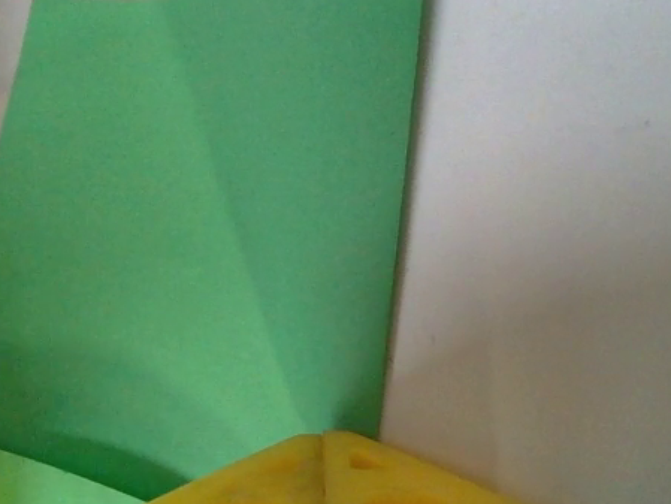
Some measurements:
Input: Of the surface at (x=444, y=93) and the surface at (x=73, y=335), which one is farther from the camera?
Output: the surface at (x=73, y=335)
Input: I'm checking: the paper at (x=189, y=226) further than 10 inches from the camera?
Output: no
Input: Tell me how far into the scene the surface at (x=211, y=350) sits, measured from the camera.
Output: about 4.2 inches
Input: The surface at (x=564, y=159) or the surface at (x=177, y=416): which one is farther away from the camera?
Output: the surface at (x=177, y=416)
